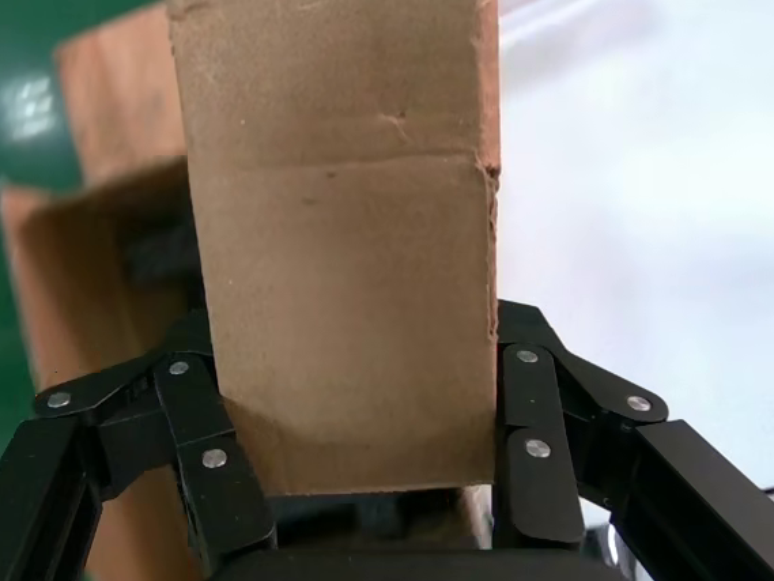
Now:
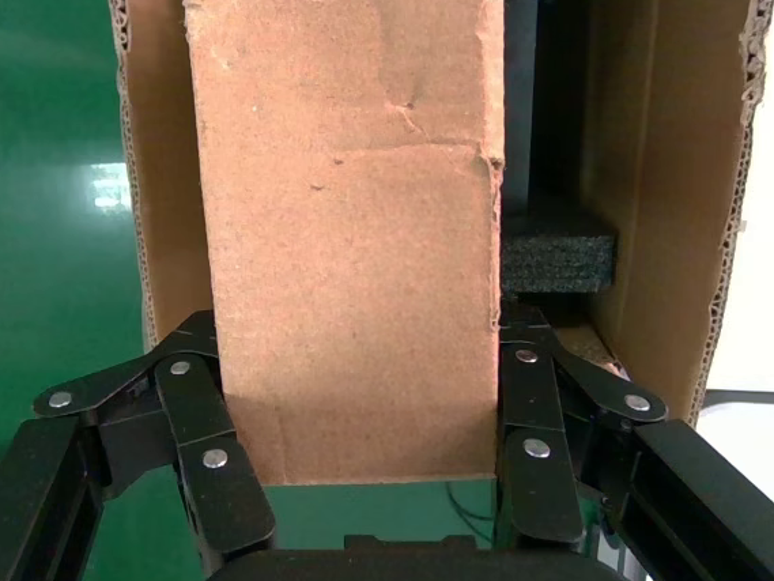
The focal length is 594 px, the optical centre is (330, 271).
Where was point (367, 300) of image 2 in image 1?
moved
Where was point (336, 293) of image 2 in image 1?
moved
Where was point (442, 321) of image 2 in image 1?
moved
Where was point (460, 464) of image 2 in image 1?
on the gripper
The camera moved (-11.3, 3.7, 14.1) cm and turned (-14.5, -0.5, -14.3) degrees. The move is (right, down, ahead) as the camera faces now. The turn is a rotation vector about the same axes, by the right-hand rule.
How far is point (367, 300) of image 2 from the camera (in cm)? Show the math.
Match in image 1: it moved, so can't triangulate
Depth ≈ 11.4 cm
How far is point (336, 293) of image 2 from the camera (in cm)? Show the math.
Match in image 1: it moved, so can't triangulate
Depth ≈ 11.4 cm
